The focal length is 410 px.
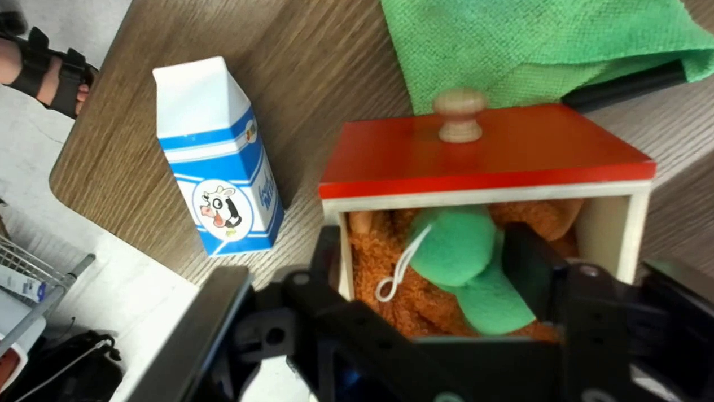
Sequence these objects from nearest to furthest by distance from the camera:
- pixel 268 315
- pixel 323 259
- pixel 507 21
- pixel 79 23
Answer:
pixel 268 315
pixel 323 259
pixel 507 21
pixel 79 23

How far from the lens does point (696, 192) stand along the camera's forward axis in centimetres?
23.4

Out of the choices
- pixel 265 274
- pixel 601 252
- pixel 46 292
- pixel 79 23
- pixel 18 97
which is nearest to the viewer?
pixel 601 252

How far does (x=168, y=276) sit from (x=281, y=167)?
1.194 m

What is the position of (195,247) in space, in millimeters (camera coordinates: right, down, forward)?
(-116, 34, 298)

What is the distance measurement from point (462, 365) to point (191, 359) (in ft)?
0.184

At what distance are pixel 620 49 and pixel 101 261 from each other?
4.729 ft

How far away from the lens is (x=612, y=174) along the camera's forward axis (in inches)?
5.56

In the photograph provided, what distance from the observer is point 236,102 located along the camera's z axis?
21.2cm

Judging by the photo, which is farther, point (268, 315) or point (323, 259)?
point (323, 259)

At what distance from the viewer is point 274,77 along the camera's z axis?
227 mm

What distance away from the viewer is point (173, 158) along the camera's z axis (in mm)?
211

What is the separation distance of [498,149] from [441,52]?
6.6cm

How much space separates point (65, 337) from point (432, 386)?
5.757ft

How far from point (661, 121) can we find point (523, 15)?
0.317 feet

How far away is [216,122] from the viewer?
0.202 m

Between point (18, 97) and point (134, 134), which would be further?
point (18, 97)

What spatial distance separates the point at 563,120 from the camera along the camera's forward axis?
188 millimetres

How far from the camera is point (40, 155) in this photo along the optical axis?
1101 millimetres

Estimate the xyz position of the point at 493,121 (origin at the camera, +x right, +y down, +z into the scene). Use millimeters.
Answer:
(65, -38, 198)

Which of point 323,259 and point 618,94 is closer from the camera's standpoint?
point 323,259

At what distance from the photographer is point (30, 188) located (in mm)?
1160

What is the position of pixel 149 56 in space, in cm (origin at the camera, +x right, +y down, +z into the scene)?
(-11.4, -8.0, 22.8)
